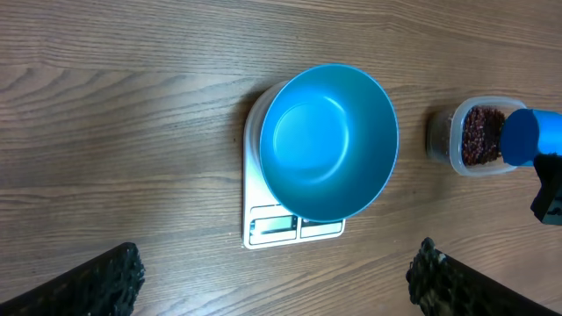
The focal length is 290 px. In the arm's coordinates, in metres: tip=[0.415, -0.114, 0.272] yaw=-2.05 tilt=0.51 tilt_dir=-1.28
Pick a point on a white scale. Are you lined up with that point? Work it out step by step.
White scale: at (274, 228)
Where the gripper would land: (197, 161)
Error right in the image ≈ 0.096 m
Error up in the image ≈ -0.092 m
Image right, in the arm's axes = (cos(yaw), sin(yaw)) = (cos(-2.05), sin(-2.05)) = (-0.461, -0.887)
Image up, in the arm's axes = (-sin(yaw), cos(yaw)) = (0.887, -0.461)
Move = error right * image right + error up * image up = 0.096 * (-0.461, -0.887) + (-0.092) * (0.887, -0.461) = (-0.126, -0.043) m
New position = tip + move = (0.415, -0.114) + (-0.126, -0.043) = (0.289, -0.157) m
Length of the move = sqrt((-0.126)^2 + (-0.043)^2) = 0.133 m
Lined up (within 0.02 m)? 0.133 >= 0.02, so no
